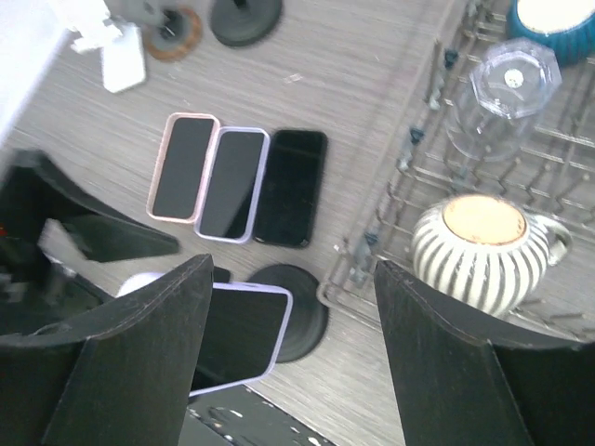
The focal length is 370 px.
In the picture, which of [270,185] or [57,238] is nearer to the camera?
[270,185]

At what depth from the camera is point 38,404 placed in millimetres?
56

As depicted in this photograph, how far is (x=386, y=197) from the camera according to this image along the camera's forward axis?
425 millimetres

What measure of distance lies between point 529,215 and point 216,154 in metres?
0.359

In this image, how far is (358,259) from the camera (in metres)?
0.333

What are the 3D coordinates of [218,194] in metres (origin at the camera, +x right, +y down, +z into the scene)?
(-0.103, -0.036, 0.464)

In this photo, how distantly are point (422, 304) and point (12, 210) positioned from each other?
0.242 m

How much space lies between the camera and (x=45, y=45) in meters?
0.644

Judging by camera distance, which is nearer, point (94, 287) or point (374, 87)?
point (374, 87)

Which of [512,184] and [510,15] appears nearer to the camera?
[510,15]

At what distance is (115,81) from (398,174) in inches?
17.60

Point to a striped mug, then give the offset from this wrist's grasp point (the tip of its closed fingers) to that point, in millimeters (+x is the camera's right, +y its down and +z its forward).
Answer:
[484, 250], offset (135, 2, 108)

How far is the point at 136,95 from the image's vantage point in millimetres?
547

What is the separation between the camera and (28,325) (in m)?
0.204

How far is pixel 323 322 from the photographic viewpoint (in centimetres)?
40.0

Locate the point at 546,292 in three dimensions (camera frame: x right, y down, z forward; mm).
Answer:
(250, 70, 364)

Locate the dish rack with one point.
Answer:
(408, 177)

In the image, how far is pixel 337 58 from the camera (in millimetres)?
480

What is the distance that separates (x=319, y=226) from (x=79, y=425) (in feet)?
1.237
